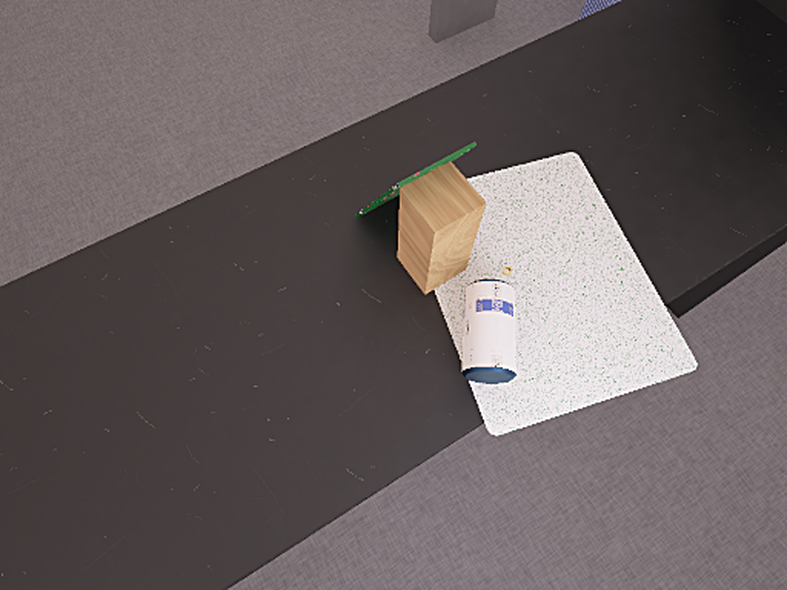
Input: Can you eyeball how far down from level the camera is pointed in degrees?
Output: 66 deg
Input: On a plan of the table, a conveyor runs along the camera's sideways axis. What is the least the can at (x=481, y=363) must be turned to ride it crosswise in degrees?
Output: 3 deg
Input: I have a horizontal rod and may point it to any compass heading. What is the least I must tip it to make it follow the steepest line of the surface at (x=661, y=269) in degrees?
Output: 0 deg
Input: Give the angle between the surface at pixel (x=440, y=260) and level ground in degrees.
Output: 90 deg
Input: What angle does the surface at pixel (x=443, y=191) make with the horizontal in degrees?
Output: 0 deg
